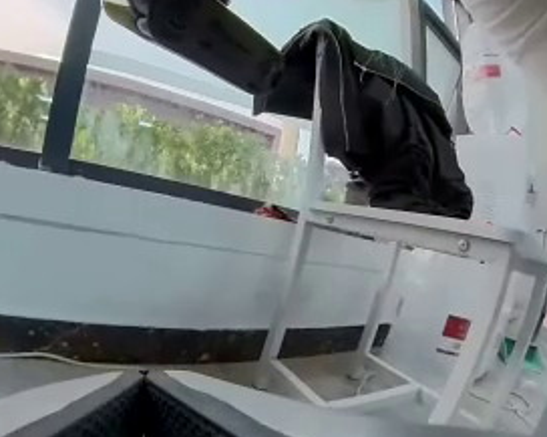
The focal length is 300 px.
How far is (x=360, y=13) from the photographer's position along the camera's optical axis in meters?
1.549

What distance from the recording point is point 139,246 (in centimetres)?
56.2

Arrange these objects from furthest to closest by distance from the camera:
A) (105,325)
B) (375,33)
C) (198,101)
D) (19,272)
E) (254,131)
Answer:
(375,33), (254,131), (198,101), (105,325), (19,272)

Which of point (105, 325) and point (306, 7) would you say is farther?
point (306, 7)

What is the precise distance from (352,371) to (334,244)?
36.6 centimetres

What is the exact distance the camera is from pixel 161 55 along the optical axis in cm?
87.1

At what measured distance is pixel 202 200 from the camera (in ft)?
3.226

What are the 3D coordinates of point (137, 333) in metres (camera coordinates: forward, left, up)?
(0.575, 0.272, -0.250)

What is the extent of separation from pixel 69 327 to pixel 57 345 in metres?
0.048

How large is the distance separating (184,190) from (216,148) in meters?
0.204

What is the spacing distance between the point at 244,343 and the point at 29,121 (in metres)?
0.867

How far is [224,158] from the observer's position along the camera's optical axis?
105.9cm

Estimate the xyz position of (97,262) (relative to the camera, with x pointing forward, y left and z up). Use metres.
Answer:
(0.507, 0.328, -0.088)

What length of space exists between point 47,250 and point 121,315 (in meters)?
0.207

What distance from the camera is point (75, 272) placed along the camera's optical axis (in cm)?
48.0

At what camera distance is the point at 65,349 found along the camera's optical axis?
0.475 metres

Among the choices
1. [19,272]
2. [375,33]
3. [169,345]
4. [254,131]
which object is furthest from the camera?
[375,33]

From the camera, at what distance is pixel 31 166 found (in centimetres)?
61.0

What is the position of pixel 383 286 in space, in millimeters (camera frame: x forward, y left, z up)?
(905, -315, -188)

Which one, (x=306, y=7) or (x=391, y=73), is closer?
(x=391, y=73)

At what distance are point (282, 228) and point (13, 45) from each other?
3.073ft

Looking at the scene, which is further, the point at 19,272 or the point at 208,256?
the point at 208,256

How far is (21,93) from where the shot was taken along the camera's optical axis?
24.17 inches
